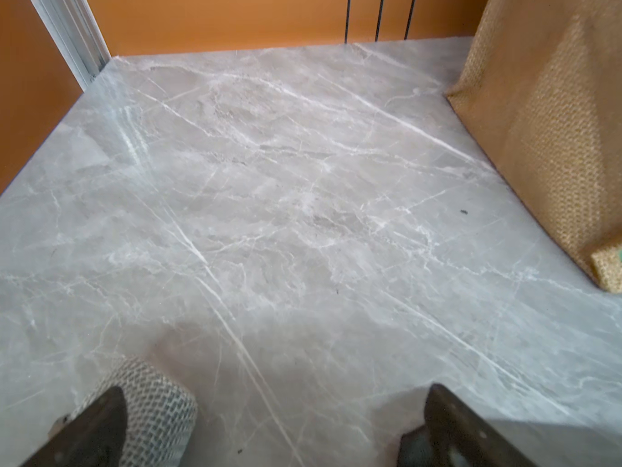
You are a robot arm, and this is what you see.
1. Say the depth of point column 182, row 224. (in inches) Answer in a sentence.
The distance from the camera to point column 182, row 224 is 8.0 inches.
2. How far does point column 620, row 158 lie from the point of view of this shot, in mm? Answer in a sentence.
Seen from the camera, point column 620, row 158 lies at a depth of 166 millimetres.
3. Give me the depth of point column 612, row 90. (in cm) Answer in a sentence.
The depth of point column 612, row 90 is 16.4 centimetres.
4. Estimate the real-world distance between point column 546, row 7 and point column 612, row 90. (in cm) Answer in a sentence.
The vector from point column 546, row 7 to point column 612, row 90 has a length of 6.3 centimetres.
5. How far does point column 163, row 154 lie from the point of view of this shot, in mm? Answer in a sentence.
The distance between the lens and point column 163, row 154 is 248 millimetres.
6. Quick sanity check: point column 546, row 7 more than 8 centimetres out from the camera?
yes
